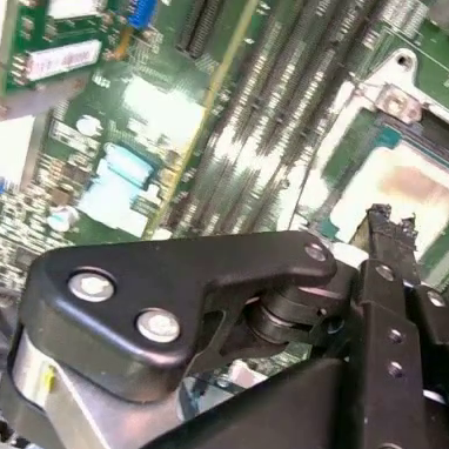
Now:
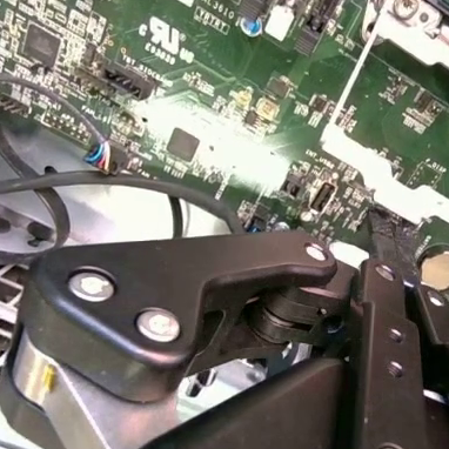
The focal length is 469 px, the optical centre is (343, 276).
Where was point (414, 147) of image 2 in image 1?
hidden
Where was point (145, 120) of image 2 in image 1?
hidden
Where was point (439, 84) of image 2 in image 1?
hidden
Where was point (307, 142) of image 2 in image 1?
hidden
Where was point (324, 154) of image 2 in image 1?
hidden
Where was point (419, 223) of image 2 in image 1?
hidden
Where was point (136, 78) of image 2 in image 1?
hidden
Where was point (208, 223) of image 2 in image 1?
hidden
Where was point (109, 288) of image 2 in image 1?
on the gripper
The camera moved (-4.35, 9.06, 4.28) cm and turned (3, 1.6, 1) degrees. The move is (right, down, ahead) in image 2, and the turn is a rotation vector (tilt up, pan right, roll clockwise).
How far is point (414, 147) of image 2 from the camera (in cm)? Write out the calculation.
Same point in image 1: hidden, so can't triangulate
Depth: about 18.9 cm
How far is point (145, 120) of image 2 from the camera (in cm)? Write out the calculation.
Same point in image 1: hidden, so can't triangulate
Depth: about 18.3 cm
